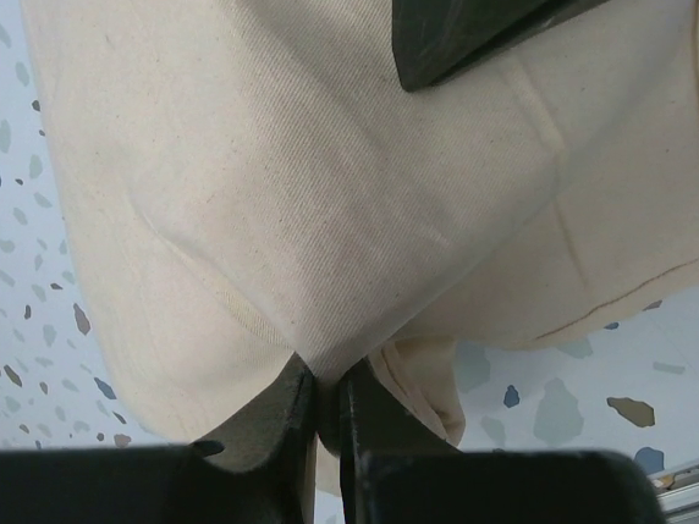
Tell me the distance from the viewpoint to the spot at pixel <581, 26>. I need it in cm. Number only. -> 11.9
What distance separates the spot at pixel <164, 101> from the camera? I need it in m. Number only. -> 0.134
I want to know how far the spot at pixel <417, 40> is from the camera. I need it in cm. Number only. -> 9.5
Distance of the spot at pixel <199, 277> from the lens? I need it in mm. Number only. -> 144
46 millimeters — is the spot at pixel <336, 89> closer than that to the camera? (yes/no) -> no
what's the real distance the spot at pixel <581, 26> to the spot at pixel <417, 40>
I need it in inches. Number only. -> 2.1
